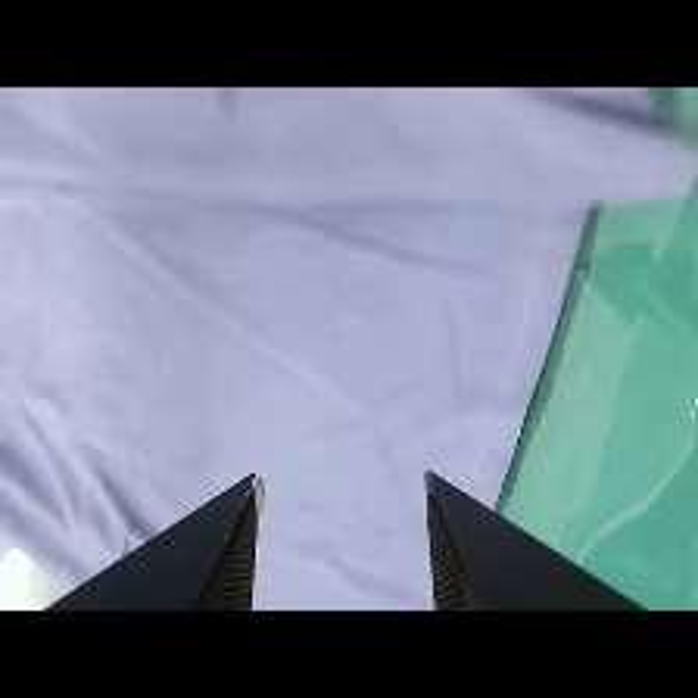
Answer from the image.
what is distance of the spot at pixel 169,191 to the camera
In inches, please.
About 15.8 in.

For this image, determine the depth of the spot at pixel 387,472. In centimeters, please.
39.3 cm or so.

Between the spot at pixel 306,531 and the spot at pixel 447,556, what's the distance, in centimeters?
Straight line: 27.6 cm.

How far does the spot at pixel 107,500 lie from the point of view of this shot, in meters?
It's roughly 0.499 m from the lens.

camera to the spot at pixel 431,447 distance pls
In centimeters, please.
It's about 37.6 cm away.

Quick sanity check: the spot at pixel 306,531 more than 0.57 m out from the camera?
no

